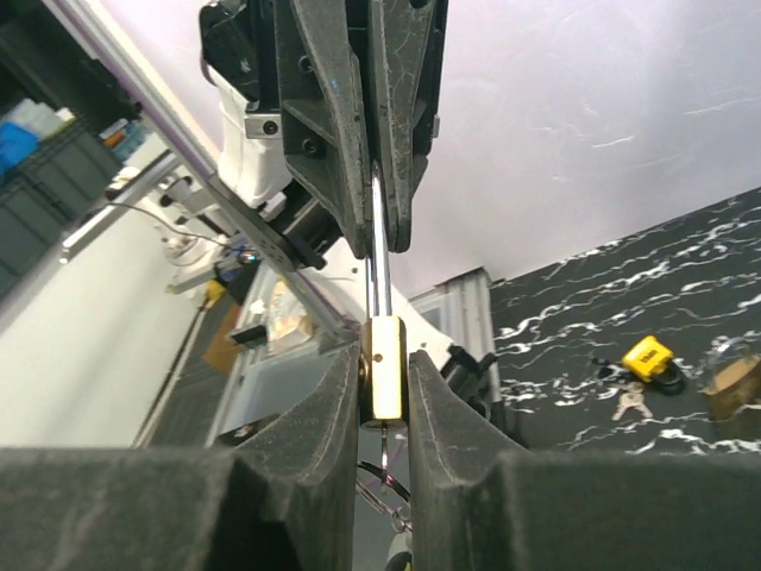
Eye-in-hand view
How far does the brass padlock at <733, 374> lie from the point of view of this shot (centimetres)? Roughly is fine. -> 53
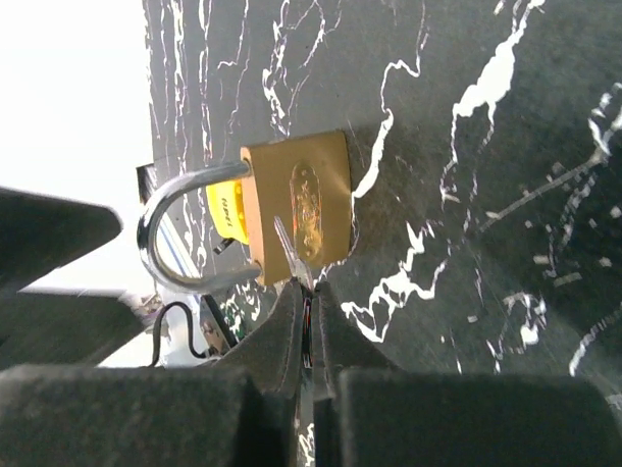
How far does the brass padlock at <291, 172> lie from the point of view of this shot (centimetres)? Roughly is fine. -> 20
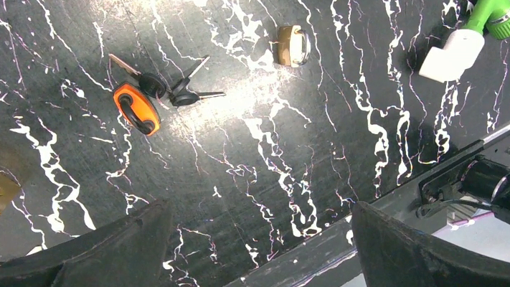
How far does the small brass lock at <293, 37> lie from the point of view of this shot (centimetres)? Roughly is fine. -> 28
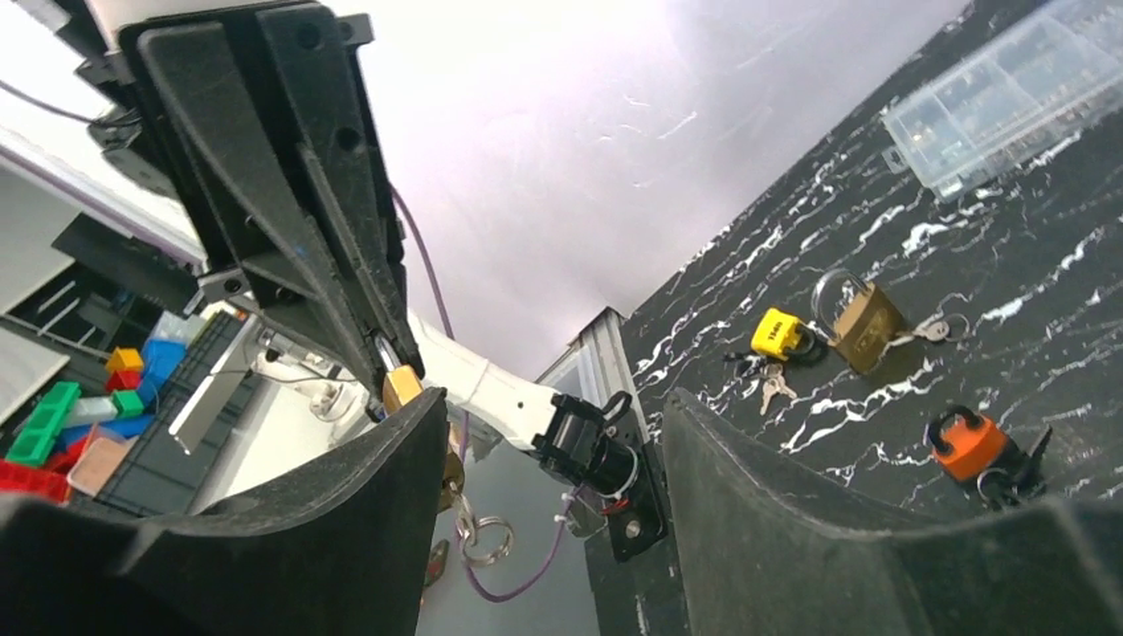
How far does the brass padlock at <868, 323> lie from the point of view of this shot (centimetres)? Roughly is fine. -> 50
